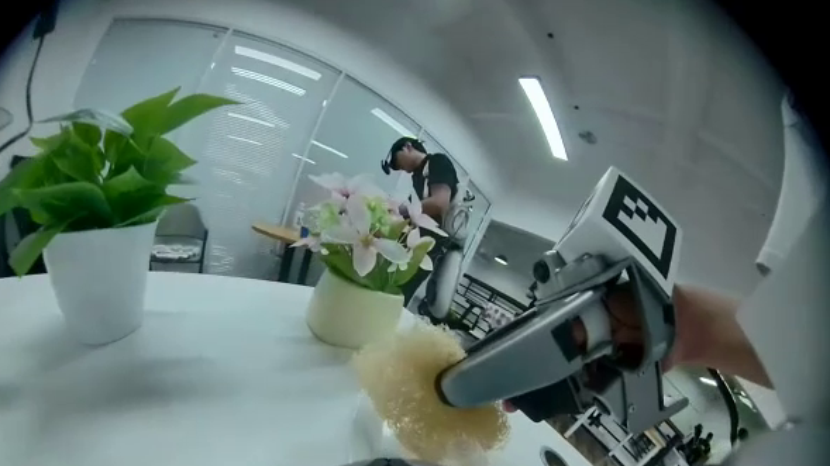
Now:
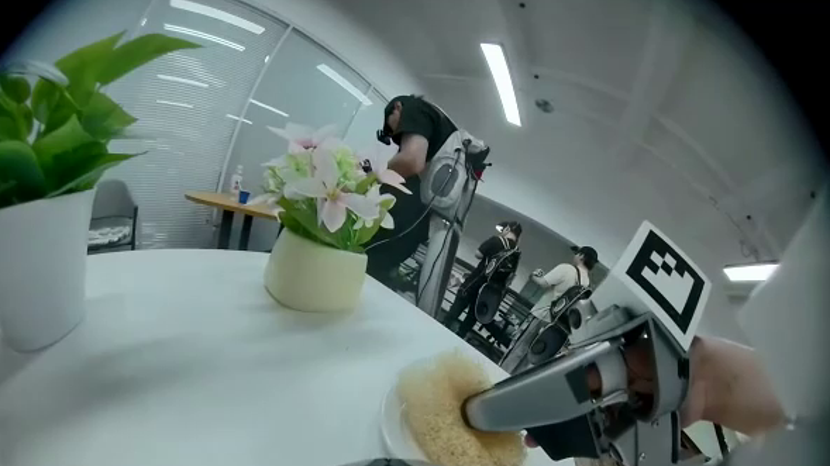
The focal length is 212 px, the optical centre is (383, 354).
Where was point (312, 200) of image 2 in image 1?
[345, 246]
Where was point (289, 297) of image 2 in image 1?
[327, 332]
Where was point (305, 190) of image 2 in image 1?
[338, 237]
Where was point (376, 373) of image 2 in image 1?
hidden
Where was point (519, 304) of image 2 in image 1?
hidden
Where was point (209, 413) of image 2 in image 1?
[227, 430]
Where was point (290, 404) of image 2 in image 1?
[302, 436]
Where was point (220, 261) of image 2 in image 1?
[270, 292]
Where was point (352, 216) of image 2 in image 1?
[385, 260]
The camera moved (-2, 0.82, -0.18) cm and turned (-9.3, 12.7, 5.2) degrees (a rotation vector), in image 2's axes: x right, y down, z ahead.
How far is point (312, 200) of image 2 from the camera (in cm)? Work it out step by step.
Match in image 1: (345, 246)
Lens distortion: too large to triangulate
Depth by eye ≈ 16.0 cm
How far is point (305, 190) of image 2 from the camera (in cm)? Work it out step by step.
Match in image 1: (338, 237)
Lens distortion: too large to triangulate
Depth by eye ≈ 12.9 cm
